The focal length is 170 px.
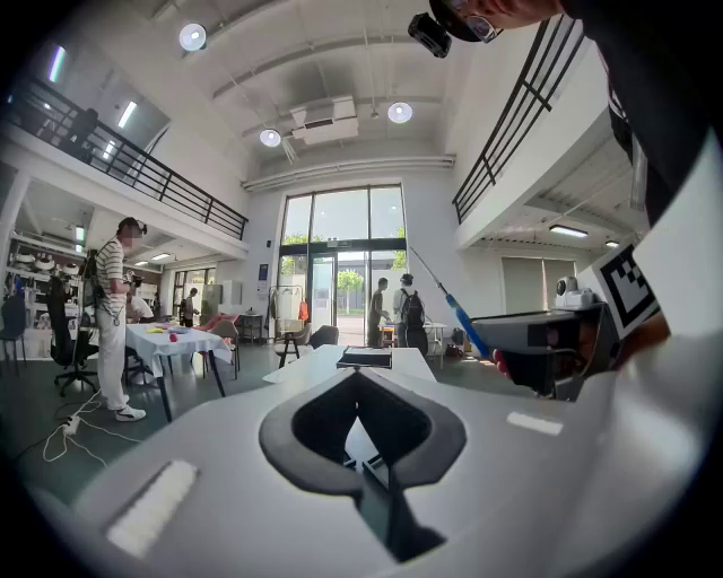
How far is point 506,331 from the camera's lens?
4.19 inches

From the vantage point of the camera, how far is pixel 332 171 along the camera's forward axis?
4365mm

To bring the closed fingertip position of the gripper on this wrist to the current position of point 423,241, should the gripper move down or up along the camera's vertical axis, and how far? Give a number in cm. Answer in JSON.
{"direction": "up", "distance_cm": 122.2}

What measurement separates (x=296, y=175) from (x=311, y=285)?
3370 millimetres

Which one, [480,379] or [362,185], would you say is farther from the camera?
[362,185]

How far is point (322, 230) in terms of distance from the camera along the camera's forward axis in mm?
4799

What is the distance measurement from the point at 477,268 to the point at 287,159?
6.598m

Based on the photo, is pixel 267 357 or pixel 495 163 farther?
pixel 267 357

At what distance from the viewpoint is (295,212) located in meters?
5.010

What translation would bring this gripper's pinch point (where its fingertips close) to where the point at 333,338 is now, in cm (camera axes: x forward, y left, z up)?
(181.9, 29.3, -55.2)

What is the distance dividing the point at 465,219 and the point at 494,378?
132.24 inches

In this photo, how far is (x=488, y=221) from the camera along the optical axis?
255.8cm

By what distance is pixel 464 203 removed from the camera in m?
3.604

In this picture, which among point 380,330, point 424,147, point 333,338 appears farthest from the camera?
point 424,147

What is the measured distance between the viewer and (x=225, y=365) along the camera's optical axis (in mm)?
2468

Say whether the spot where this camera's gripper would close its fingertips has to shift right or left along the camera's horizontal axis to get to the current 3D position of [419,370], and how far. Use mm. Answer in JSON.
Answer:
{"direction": "right", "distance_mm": 299}

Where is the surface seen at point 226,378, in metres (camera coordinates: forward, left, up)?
(2.017, 1.997, -1.406)

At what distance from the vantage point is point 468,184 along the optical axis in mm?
3294

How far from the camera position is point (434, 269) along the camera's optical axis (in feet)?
13.226

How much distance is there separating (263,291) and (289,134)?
4430 millimetres

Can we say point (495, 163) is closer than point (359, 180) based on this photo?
Yes

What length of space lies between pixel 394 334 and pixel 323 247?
2.989 metres

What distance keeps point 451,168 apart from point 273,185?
17.971ft

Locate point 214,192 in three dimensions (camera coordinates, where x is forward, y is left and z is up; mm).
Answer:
(3398, 3854, 2521)

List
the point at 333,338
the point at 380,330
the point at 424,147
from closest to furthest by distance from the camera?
the point at 333,338, the point at 380,330, the point at 424,147

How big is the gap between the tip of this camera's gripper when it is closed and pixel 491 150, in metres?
4.015

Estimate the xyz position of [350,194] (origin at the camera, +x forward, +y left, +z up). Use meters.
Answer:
(4.849, 0.229, 2.818)
